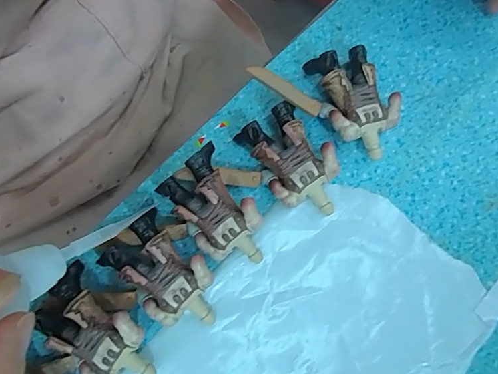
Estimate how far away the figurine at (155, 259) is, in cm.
19.4
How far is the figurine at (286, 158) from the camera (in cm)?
20.8
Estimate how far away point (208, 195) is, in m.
0.19
